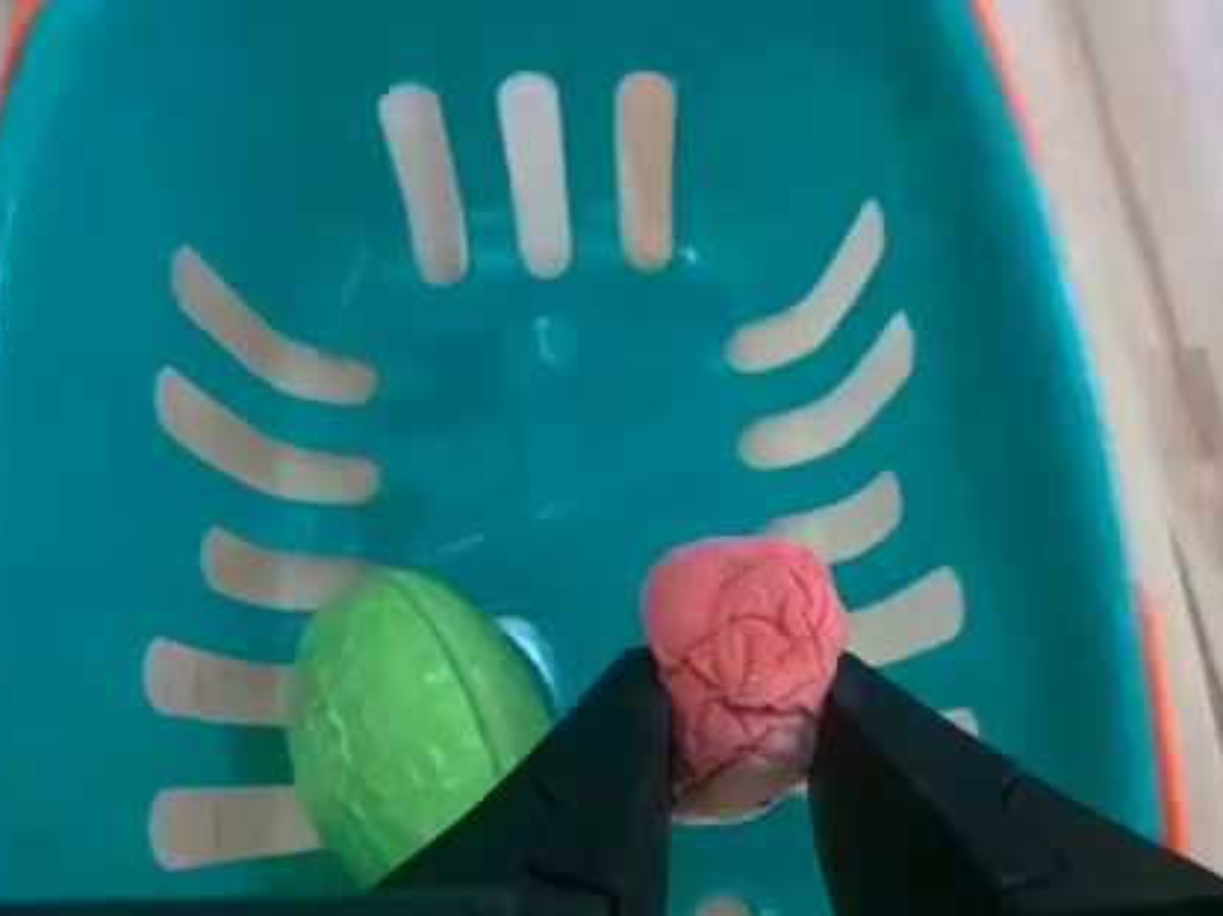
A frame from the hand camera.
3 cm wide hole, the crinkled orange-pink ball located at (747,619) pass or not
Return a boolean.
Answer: true
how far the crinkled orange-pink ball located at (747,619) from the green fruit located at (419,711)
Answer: 9.6 cm
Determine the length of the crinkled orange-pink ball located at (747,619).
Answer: 2.9 cm
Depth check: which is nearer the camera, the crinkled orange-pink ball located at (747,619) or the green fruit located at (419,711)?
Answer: the crinkled orange-pink ball
